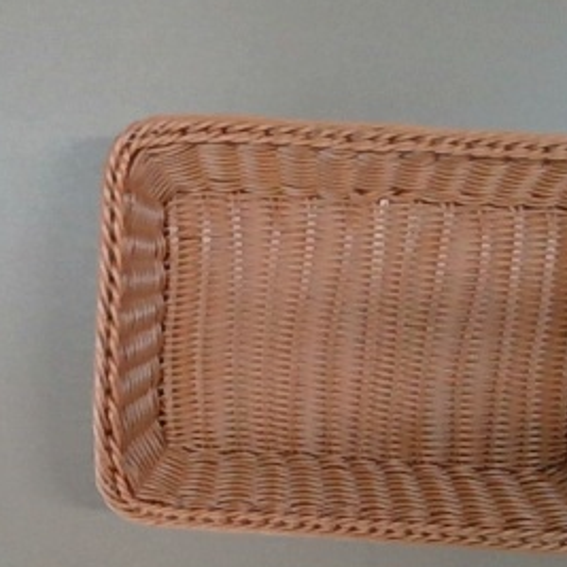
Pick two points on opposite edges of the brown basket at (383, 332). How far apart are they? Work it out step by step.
Actual span ≈ 24.4 cm
Edges: (383, 537), (407, 128)
Apparent span = √((407 − 383)² + (537 − 128)²) = 410 px
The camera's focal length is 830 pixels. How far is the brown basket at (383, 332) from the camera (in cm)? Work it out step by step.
Distance from the camera = focal length × actual span ÷ apparent span = 830 × 24.4 ÷ 410 = 49.4 cm
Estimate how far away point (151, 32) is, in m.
0.53
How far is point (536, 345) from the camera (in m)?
0.54
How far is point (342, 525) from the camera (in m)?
0.51
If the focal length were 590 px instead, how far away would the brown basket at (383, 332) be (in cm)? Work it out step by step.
Distance from the camera = focal length × actual span ÷ apparent span = 590 × 24.4 ÷ 410 = 35.1 cm
